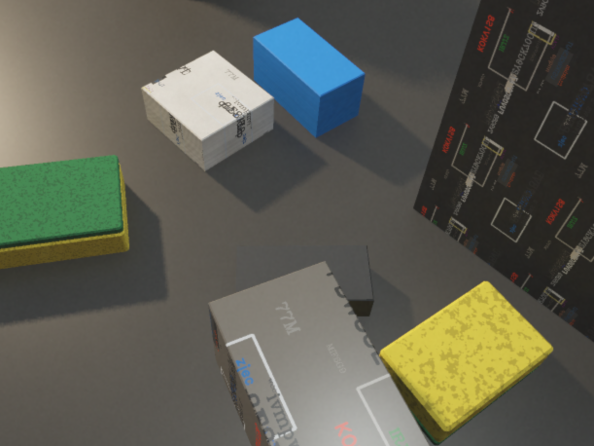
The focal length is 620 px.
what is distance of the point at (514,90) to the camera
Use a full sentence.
The estimated depth of the point at (514,90) from the camera is 342 millimeters.

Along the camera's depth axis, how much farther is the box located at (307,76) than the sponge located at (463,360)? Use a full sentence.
Seen from the camera, the box located at (307,76) lies further off than the sponge located at (463,360) by about 120 millimeters.

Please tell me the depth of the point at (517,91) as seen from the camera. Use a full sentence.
The estimated depth of the point at (517,91) from the camera is 341 millimeters.

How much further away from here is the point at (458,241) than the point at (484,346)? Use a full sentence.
The depth of the point at (458,241) exceeds that of the point at (484,346) by 80 millimeters.

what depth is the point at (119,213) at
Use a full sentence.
The distance between the lens and the point at (119,213) is 414 millimeters.

